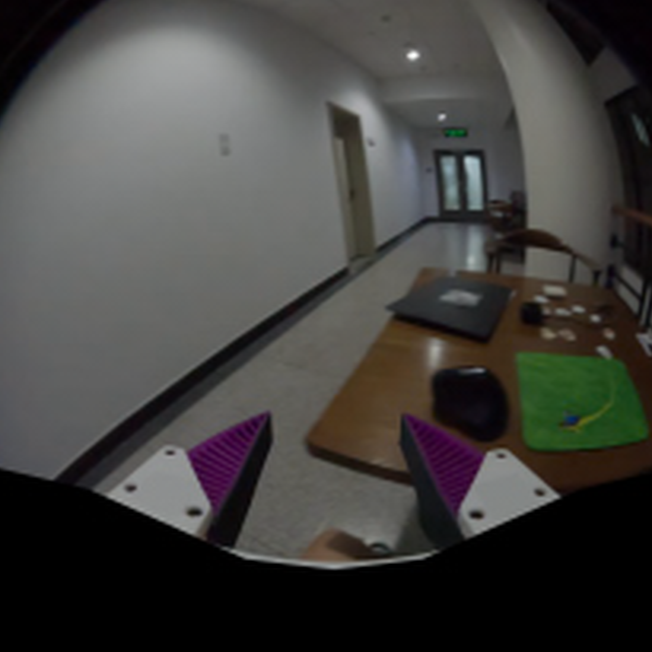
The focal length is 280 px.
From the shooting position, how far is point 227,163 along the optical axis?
1.55 metres

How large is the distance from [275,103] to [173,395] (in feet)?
7.70

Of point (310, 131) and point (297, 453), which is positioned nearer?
point (297, 453)

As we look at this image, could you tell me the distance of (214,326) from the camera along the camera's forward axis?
5.852 ft

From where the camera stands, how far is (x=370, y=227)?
143.52 inches

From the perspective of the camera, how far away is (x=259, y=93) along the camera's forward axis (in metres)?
1.54

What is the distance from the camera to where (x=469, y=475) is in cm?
8.3

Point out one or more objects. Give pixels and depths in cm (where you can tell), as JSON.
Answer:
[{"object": "dark grey laptop", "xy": [450, 303], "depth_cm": 57.7}, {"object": "bright green mat", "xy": [583, 402]}, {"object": "mouse", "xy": [469, 402], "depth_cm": 28.3}, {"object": "brown wooden table", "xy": [376, 408], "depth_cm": 35.2}]

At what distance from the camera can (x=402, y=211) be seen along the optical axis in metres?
4.76

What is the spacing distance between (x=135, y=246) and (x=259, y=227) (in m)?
0.99

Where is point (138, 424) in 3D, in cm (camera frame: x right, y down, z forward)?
(-113.5, 60.2, 131.0)

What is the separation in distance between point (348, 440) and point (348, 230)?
335.9cm

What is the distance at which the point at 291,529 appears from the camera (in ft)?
2.79

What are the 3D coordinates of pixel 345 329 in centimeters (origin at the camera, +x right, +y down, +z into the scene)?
(14.8, 2.5, 216.4)

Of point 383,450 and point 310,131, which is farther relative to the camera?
point 310,131

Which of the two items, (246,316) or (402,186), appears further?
(402,186)

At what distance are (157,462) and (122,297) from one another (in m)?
1.50

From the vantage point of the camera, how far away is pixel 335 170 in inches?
105.41
